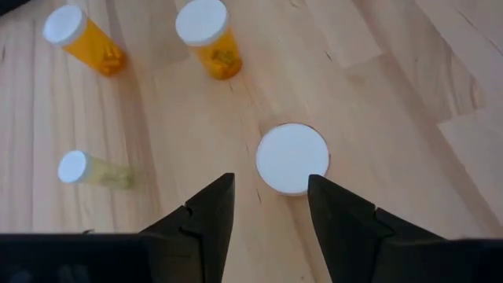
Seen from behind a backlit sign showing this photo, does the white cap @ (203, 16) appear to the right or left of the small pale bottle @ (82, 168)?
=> left
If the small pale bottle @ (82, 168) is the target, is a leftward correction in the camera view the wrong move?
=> no
